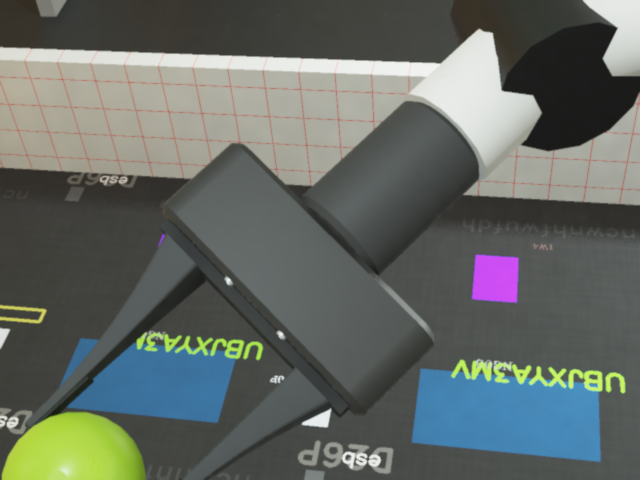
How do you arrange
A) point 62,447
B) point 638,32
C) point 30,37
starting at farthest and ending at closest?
point 30,37 → point 638,32 → point 62,447

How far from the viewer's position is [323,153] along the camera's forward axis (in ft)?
3.238

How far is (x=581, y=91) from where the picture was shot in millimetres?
462

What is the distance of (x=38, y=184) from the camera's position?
105.4 centimetres

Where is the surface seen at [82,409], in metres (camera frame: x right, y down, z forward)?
(-0.201, 0.143, 0.842)

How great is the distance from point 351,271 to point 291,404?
6.4cm

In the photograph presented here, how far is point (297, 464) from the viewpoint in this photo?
0.788m

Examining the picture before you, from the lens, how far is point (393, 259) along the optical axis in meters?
0.458

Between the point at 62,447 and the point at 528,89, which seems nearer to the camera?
the point at 62,447

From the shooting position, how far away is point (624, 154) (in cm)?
92.6

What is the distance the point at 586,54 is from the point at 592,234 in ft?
1.706

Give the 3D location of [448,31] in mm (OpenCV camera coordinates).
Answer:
(317, -514, 2458)

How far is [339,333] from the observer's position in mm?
433

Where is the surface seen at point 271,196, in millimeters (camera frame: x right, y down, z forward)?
(-22, -20, 450)

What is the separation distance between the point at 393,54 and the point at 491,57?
1.985m

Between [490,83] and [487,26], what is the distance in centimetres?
3.4

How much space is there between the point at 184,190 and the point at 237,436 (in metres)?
0.113

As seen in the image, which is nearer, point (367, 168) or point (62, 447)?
point (62, 447)

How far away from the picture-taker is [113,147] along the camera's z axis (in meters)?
1.029

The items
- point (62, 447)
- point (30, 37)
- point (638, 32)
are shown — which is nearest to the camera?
point (62, 447)

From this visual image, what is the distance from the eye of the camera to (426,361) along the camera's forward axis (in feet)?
2.792

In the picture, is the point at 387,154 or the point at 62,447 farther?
the point at 387,154

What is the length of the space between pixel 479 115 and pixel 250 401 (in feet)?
1.473
